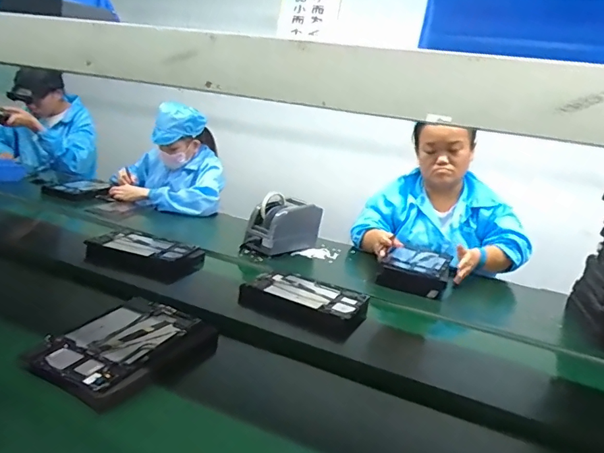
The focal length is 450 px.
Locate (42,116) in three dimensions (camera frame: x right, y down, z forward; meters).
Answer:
(-1.287, -0.543, 2.178)

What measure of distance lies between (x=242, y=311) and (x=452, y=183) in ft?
2.303

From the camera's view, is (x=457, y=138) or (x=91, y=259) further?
(x=457, y=138)

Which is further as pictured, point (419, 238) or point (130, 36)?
point (419, 238)

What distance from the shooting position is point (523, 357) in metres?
1.159

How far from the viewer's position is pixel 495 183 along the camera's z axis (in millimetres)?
1364

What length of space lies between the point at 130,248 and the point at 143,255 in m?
0.055

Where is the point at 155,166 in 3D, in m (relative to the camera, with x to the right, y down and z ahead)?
(-0.610, -0.247, 1.844)

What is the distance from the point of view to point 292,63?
1.191 ft

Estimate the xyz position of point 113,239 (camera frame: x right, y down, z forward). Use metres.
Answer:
(-0.479, 0.035, 1.124)

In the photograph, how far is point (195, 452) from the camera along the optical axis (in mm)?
509

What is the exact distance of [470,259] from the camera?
47.24 inches

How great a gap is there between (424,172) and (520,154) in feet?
0.869

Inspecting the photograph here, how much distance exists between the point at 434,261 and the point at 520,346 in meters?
0.292

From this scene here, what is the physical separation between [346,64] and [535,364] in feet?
3.484

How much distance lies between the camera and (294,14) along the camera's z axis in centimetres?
237.3

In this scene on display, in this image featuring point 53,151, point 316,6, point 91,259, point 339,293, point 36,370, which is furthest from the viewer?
point 316,6

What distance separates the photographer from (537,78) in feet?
0.988

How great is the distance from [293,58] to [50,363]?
533mm

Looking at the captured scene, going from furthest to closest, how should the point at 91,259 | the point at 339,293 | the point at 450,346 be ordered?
the point at 450,346 → the point at 91,259 → the point at 339,293

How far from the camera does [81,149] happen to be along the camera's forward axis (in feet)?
7.032

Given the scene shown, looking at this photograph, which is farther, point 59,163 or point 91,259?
point 59,163

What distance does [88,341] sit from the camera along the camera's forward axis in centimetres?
67.1
